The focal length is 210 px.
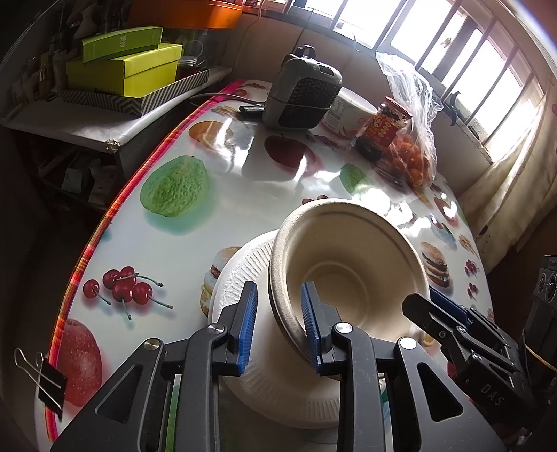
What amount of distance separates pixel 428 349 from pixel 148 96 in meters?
0.550

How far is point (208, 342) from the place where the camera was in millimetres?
68

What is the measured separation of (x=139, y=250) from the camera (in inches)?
6.28

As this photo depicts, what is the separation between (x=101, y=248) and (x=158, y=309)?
82 mm

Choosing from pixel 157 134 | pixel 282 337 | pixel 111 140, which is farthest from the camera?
pixel 157 134

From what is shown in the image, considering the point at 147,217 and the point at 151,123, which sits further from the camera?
the point at 151,123

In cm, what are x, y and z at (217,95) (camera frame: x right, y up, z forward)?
(-11.8, 27.0, 34.5)

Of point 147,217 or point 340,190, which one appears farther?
point 340,190

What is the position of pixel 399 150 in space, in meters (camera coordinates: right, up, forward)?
(0.273, 0.186, 0.396)

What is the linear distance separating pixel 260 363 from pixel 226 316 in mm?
63

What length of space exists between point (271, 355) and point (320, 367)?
8.0 cm

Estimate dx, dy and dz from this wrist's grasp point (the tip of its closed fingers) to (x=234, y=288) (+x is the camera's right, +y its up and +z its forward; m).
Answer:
(-0.030, -0.004, 0.014)

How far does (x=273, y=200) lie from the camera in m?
0.241

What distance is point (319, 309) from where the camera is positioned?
9.1cm

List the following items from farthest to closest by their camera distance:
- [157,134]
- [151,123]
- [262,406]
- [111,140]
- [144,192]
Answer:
[157,134], [151,123], [111,140], [144,192], [262,406]

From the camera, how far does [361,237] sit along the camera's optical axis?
168mm

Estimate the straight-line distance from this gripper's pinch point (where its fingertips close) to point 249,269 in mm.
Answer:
35

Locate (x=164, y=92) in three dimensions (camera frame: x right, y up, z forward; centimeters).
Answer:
(-19.7, 24.8, 27.7)

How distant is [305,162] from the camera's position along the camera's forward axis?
0.304m

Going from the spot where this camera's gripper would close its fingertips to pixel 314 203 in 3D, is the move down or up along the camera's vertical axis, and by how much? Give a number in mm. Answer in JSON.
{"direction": "up", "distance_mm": 55}

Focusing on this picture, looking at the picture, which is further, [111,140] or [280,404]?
[111,140]

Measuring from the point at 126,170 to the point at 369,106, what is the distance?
0.503 meters

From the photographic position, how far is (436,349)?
0.198 m

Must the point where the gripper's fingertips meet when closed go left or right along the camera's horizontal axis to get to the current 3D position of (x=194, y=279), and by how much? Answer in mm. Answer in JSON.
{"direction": "left", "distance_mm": 68}

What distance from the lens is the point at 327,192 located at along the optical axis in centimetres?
28.1

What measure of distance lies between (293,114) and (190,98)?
247mm

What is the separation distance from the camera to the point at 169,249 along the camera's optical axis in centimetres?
17.1
